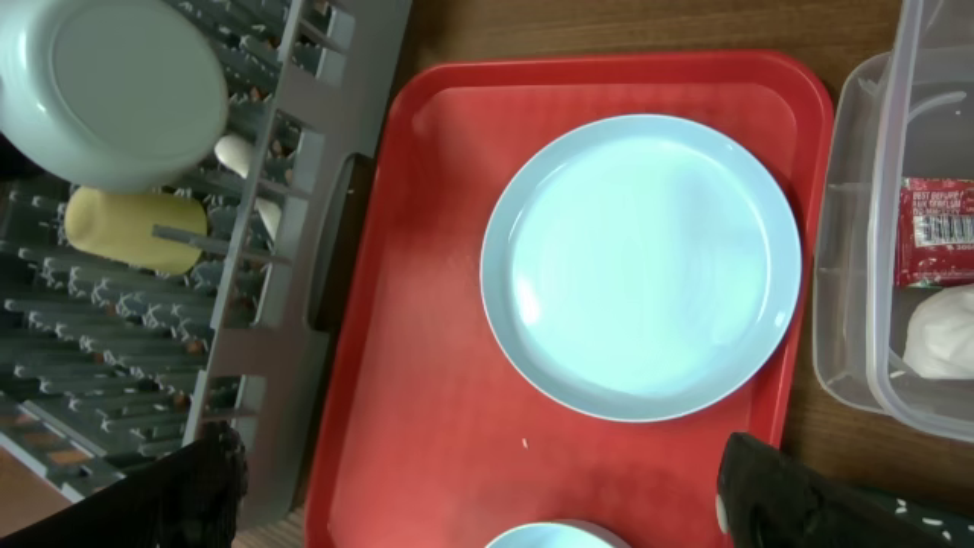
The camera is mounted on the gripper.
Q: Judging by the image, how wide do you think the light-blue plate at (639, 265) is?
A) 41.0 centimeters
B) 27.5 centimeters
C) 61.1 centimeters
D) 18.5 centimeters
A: D)
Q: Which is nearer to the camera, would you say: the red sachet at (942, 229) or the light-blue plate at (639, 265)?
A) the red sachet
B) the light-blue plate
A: A)
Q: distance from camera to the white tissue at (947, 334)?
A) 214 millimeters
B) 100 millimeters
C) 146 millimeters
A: A)
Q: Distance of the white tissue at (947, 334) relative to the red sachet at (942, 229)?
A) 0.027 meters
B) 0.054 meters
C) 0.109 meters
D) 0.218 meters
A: B)
